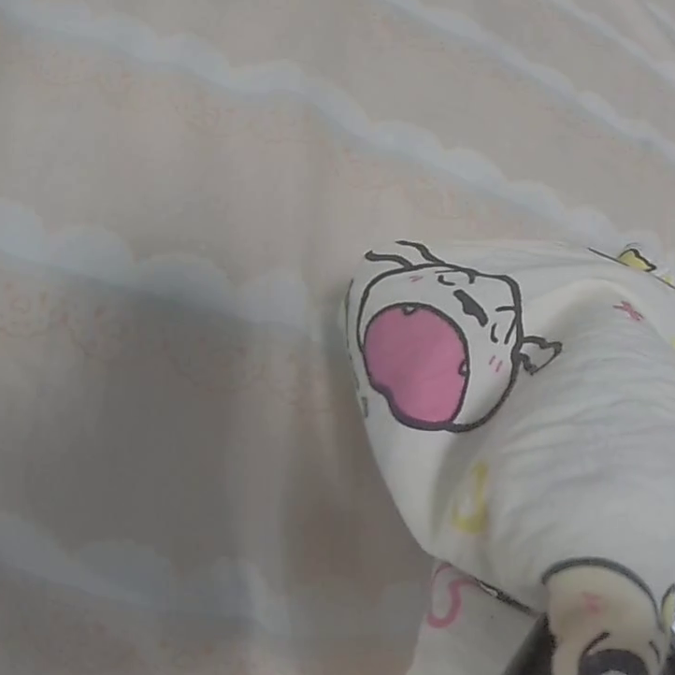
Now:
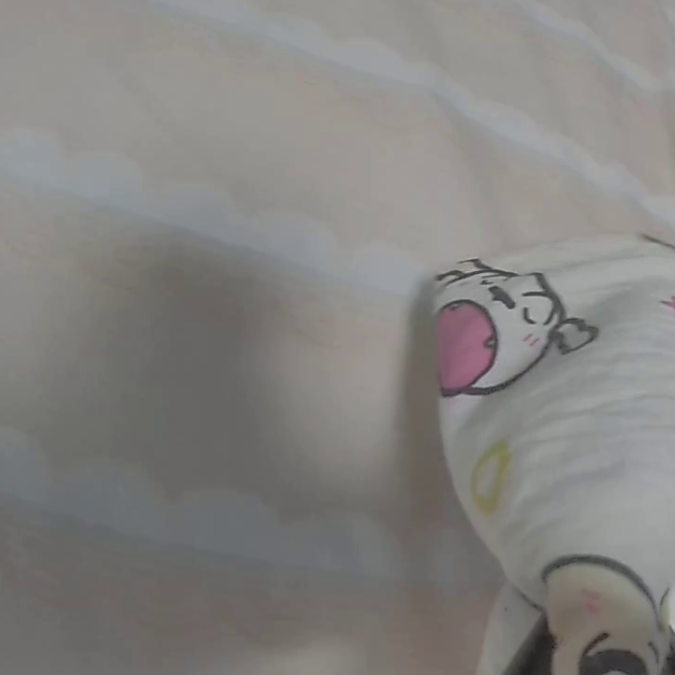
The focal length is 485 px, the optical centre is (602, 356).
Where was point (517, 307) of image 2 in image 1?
moved
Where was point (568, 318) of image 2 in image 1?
moved
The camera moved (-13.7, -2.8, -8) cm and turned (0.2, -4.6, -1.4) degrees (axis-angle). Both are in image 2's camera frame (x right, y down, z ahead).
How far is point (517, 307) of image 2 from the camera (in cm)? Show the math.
Match in image 1: it moved, so can't triangulate
Estimated depth ~ 10.4 cm
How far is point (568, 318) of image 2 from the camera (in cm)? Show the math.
Match in image 1: it moved, so can't triangulate
Estimated depth ~ 10.5 cm
